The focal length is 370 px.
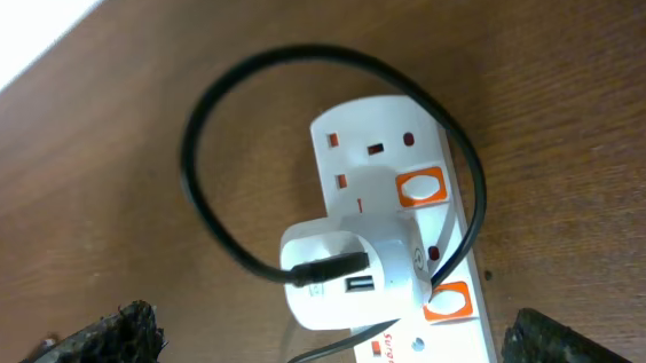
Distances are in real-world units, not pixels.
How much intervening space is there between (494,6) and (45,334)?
0.526 meters

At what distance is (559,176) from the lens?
0.547 feet

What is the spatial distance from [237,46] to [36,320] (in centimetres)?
40.1

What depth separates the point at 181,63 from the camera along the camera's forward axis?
0.301 m

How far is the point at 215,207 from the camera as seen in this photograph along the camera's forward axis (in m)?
0.279

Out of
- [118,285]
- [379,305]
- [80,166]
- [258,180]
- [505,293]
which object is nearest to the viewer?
[379,305]

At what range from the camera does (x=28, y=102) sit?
1.439 feet

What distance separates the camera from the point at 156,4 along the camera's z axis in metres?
0.317

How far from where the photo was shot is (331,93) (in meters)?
0.229

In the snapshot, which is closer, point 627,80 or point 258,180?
point 627,80

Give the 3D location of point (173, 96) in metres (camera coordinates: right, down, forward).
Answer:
(-0.121, -0.068, 0.306)

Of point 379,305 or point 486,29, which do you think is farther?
point 486,29

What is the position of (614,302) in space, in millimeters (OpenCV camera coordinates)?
(127, 53, 155)

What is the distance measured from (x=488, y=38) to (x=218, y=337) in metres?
0.265

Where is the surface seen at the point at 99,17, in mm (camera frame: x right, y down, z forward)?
(-213, -156, 362)

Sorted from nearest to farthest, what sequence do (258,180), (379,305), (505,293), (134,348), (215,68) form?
(134,348) → (379,305) → (505,293) → (258,180) → (215,68)

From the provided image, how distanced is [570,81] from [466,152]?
7.9 centimetres

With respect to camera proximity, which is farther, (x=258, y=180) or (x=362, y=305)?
(x=258, y=180)

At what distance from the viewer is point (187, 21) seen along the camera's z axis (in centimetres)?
29.7

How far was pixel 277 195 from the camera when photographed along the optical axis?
0.250 meters

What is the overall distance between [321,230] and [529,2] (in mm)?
146

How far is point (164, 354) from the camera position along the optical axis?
1.019 ft
